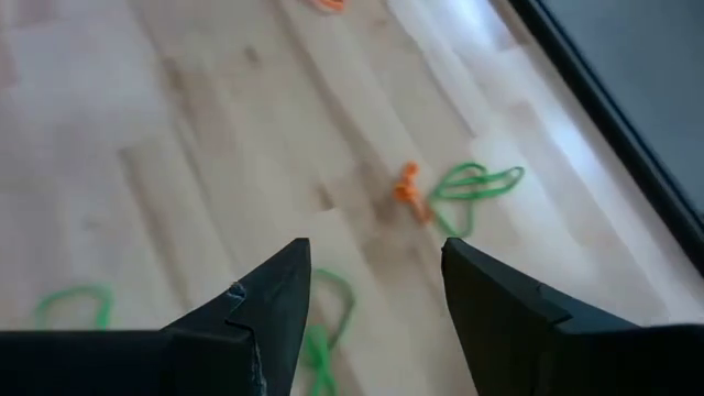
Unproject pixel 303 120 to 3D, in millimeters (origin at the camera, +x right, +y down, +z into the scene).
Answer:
(-39, -65, 300)

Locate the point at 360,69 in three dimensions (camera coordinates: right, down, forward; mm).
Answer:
(10, -116, 324)

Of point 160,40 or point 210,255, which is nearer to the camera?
point 210,255

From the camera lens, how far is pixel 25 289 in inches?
9.15

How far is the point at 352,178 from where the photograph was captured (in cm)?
29.2

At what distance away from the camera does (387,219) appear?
287 mm

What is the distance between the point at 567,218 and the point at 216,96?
1.052 feet

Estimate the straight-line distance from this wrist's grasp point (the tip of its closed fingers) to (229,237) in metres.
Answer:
0.183

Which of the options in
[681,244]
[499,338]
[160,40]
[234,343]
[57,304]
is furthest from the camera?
[681,244]

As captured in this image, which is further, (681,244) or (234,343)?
(681,244)

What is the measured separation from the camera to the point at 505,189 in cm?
31.0

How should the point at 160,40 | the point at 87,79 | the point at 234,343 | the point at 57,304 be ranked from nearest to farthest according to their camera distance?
the point at 234,343 → the point at 57,304 → the point at 87,79 → the point at 160,40

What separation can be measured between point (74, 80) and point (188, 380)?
0.332 metres

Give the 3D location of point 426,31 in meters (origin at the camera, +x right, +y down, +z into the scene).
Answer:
(0.076, -0.163, 0.349)

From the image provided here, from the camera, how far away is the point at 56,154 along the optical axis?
0.853ft

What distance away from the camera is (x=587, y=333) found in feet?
0.182

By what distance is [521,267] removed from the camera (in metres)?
0.293

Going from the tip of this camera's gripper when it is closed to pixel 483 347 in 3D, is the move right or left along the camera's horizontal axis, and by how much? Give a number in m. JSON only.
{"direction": "right", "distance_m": 0.020}

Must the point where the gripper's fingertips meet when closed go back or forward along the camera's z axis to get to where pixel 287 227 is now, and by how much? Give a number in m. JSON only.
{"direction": "forward", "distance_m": 0.163}

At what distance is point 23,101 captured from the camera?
0.876 ft

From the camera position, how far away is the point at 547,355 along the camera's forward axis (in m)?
0.060

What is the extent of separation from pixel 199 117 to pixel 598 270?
35.9cm

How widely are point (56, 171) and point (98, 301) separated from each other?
0.102 meters

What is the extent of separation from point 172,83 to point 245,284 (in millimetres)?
274

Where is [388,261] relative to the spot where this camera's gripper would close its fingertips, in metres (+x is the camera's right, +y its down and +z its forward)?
(0.020, 0.031, 0.168)

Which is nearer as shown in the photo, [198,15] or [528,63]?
[198,15]

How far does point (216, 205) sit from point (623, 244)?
35.0 cm
